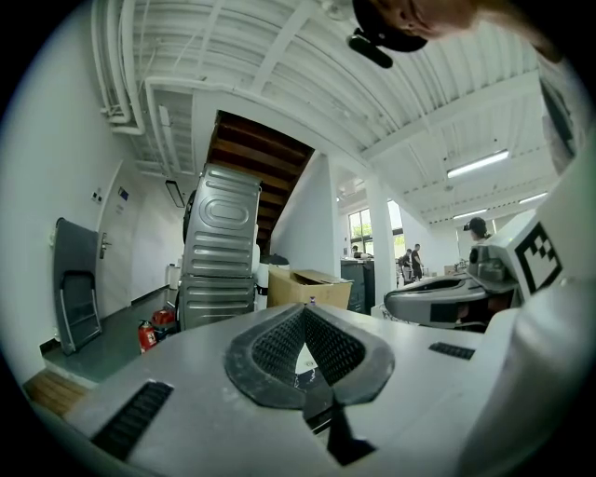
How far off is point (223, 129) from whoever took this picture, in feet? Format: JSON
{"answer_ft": 4.0}
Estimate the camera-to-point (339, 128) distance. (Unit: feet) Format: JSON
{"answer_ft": 4.8}
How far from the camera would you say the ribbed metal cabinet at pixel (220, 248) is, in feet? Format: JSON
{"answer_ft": 2.9}
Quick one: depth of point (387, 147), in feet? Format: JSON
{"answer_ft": 4.8}
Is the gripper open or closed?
The gripper looks open, with a gap between its two textured fingers.
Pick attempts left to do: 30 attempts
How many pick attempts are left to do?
30 attempts
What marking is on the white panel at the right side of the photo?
A black and white square pattern
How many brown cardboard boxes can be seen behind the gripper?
There is one brown cardboard box.
